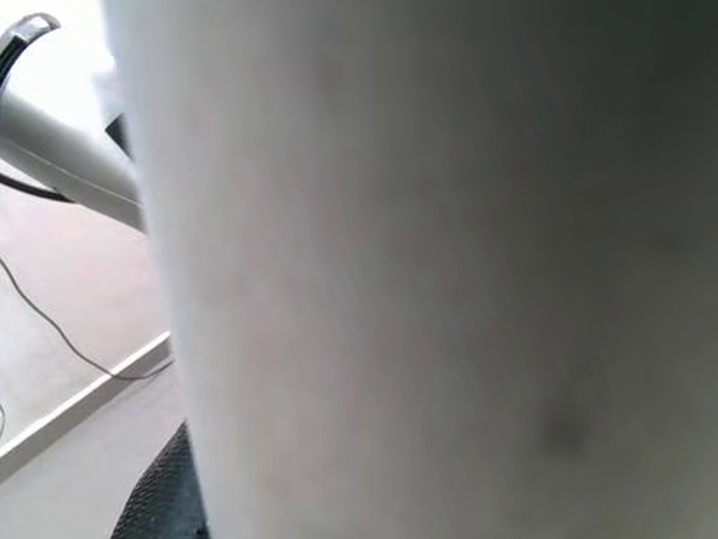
Relative to the surface at (568, 290), the surface at (46, 113) is further back by 194 millimetres.
Straight-line distance, the surface at (46, 113) to the leg at (456, 296): 247 millimetres.
The vector from the surface at (206, 245) to the surface at (303, 145) has a length of 13 millimetres.
Seen from the camera, the leg at (456, 296) lies at a depth of 45 millimetres.
From where the picture was taken, the surface at (303, 145) is about 43 millimetres away.
